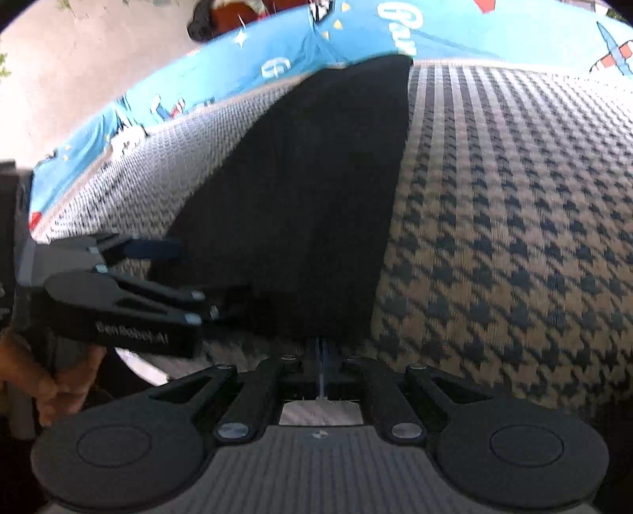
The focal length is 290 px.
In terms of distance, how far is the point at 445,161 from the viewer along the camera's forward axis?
9.08 inches

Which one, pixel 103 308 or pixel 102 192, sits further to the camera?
pixel 102 192

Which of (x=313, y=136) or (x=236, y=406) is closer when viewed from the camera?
(x=236, y=406)

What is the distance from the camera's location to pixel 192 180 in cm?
36.9

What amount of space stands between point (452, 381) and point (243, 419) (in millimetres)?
58

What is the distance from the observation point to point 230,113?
0.521 m

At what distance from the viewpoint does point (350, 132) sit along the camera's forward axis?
0.944 feet

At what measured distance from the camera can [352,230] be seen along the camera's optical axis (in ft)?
0.666

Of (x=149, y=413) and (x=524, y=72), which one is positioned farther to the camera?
(x=524, y=72)

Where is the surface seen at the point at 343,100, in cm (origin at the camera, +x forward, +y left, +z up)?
(32.7, -3.1, 22.1)

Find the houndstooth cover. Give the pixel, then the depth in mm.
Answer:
(514, 197), 181 mm

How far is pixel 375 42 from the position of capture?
43.3 cm

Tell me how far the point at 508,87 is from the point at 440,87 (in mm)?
108

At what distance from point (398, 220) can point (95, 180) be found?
79.4 cm

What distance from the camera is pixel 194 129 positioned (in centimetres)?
54.2

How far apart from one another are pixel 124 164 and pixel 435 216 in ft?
2.407

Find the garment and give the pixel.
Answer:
(316,189)

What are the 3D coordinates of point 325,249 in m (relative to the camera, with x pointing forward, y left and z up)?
(0.193, -0.004, 0.017)

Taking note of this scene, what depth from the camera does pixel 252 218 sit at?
0.810 ft
